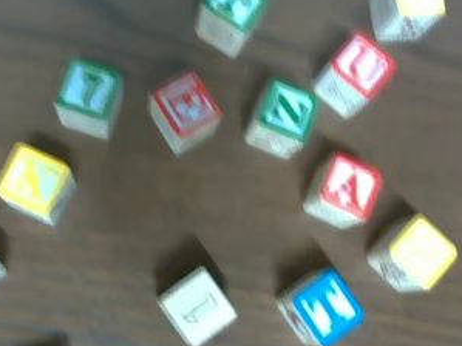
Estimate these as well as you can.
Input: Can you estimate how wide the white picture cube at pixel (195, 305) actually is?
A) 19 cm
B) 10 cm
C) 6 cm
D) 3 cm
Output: D)
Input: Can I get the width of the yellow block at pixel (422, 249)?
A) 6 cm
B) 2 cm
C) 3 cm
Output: C)
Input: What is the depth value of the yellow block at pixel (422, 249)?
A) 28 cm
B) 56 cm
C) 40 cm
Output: A)
